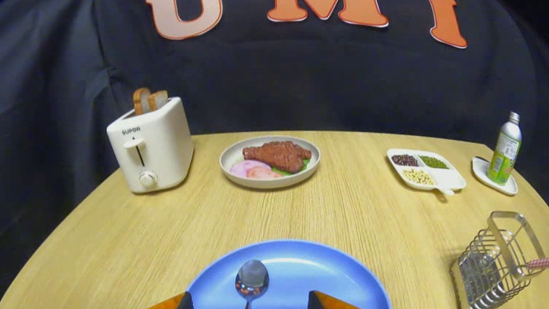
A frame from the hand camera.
3D dist the table @ 120,250 to the blue plate @ 318,279 (inches): 11.2
pixel 248,269 distance from lens (inches): 8.8
the blue plate @ 318,279 camera depth (inches): 8.7
shallower of the table @ 120,250 and the white toaster @ 150,145: table
range to pixel 377,135 (inches): 24.8
pixel 150,108 depth (from camera) (inches): 16.5
pixel 71,239 z distance from camera (inches): 11.5
depth at pixel 138,58 (inches): 29.5
